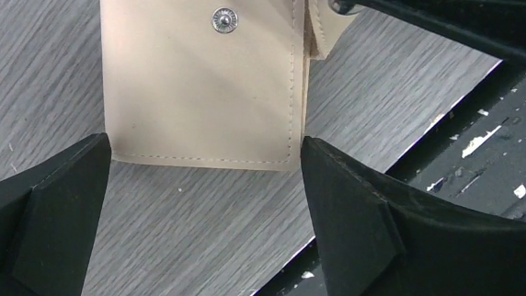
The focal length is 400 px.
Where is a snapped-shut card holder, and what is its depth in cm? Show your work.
Position in the image: (210, 37)
Opposite edges: (101, 23), (348, 23)
Apparent size = 348 - 101 = 247 px
True size ~ 9.0 cm
Distance from the camera = focal length * true size / apparent size = 400 * 9.0 / 247 = 14.6 cm
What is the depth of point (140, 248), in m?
0.177
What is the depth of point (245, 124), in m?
0.143
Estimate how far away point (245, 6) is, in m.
0.136
